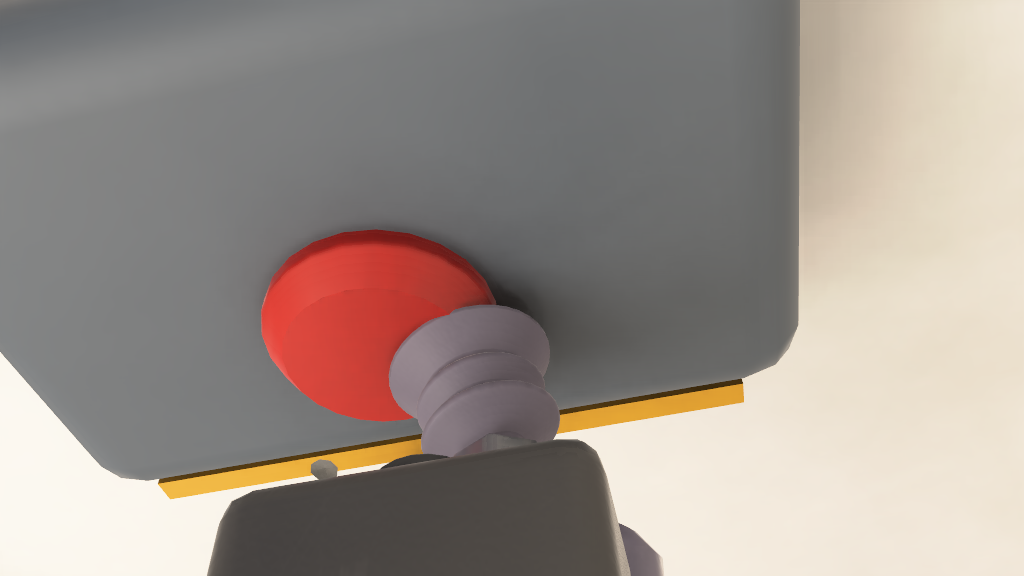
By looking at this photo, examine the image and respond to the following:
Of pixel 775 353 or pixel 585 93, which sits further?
pixel 775 353

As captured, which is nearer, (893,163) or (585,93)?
(585,93)

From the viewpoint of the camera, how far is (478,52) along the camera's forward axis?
103 mm

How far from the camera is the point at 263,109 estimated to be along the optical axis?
0.352 ft

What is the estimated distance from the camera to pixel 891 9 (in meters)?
0.149

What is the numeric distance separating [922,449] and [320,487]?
0.209 metres

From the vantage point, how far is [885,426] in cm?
22.4

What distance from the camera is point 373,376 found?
12.8cm

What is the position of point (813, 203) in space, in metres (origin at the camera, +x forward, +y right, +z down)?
(0.176, 0.062, -0.017)

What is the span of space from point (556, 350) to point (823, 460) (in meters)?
0.129

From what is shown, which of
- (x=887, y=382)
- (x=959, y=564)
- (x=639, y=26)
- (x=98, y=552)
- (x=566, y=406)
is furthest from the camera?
(x=959, y=564)

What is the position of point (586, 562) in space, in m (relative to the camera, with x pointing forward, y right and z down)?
(0.058, 0.005, 0.019)

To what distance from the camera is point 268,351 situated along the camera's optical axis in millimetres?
130

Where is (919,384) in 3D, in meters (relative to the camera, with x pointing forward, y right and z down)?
(0.214, 0.102, 0.024)

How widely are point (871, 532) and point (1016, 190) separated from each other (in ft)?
0.408

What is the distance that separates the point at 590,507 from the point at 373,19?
2.59 inches

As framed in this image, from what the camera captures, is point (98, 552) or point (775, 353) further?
point (98, 552)

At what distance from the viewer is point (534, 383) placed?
122 millimetres

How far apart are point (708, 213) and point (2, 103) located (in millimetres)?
94

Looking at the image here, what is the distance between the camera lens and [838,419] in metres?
0.221

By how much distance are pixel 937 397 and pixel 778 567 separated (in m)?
0.082

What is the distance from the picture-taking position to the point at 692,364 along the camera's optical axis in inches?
5.53

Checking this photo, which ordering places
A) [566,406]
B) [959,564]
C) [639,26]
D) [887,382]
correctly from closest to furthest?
[639,26] → [566,406] → [887,382] → [959,564]
